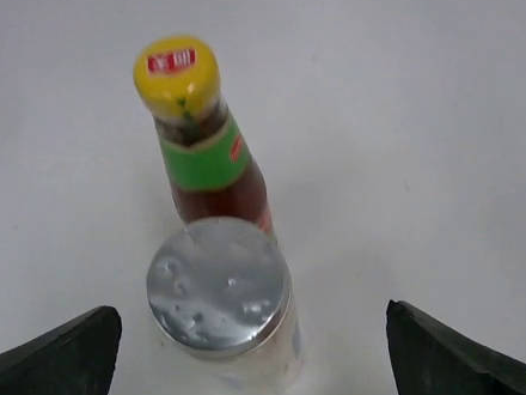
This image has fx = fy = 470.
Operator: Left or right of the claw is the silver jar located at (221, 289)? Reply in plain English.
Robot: The answer is left.
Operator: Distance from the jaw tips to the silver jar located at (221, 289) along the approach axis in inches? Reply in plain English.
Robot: Close to 1.1 in.
